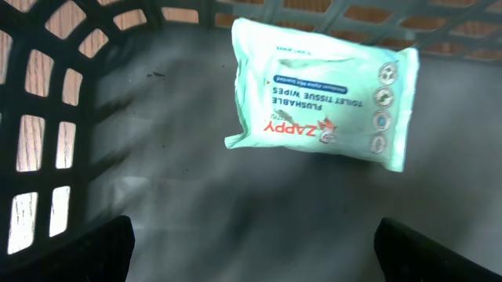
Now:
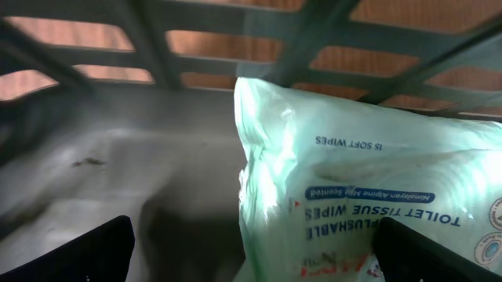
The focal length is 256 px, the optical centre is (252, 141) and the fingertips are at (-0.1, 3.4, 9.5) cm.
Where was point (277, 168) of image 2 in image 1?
[255, 62]
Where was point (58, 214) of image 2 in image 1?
[137, 105]
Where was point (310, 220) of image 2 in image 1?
[276, 93]
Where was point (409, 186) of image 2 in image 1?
[331, 81]
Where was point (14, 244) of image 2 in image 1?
[114, 120]
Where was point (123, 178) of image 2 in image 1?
[175, 85]
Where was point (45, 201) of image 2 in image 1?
[130, 98]
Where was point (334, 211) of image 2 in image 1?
[292, 93]
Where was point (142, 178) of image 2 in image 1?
[186, 85]
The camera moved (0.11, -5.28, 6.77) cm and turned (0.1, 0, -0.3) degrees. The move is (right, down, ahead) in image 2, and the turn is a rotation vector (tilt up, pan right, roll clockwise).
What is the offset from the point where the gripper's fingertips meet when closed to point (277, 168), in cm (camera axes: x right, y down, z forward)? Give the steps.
In image 1: (255, 62)
Lens distortion: small
Corrected for the turn = (255, 62) rotated by (-0.1, 0, 0.3) degrees = (255, 63)
Parallax in y = 63 − 168 = -105 px
Pixels from centre = 63 − 141 = -78 px
Depth = (focal length × move down − pixels from centre × move ahead) / parallax = (256 × (-5.28) − (-78) × 6.77) / (-105) = (-1351.68 − (-528.06)) / (-105) = -823.62 / (-105) = 7.8 cm
Right of the camera = (x − centre x) × depth / focal length = (277 − 252) × 7.8 / 256 = 0.8 cm
Down from the camera = (y − centre y) × depth / focal length = (168 − 141) × 7.8 / 256 = 0.8 cm
From the fingertips = (right, down, depth) − fingertips = (0.8, 0.8, 7.8) − (-0.1, 3.4, 9.5) = (0.9, -2.6, -1.7) cm
Would closing now pinch that exact spot? no
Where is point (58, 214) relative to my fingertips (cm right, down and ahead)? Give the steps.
In image 1: (137, 105)
Lens distortion: small
Corrected for the turn = (137, 105) rotated by (-0.1, 0, 0.3) degrees = (137, 105)
Parallax in y = 105 − 214 = -109 px
Pixels from centre = 105 − 141 = -36 px
Depth = (focal length × move down − pixels from centre × move ahead) / parallax = (256 × (-5.28) − (-36) × 6.77) / (-109) = (-1351.68 − (-243.72)) / (-109) = -1107.96 / (-109) = 10.2 cm
Right of the camera ≈ -7.9 cm
Down from the camera ≈ 2.9 cm
From the fingertips = (right, down, depth) − fingertips = (-7.9, 2.9, 10.2) − (-0.1, 3.4, 9.5) = (-7.8, -0.5, 0.7) cm
Would closing now pinch that exact spot? no
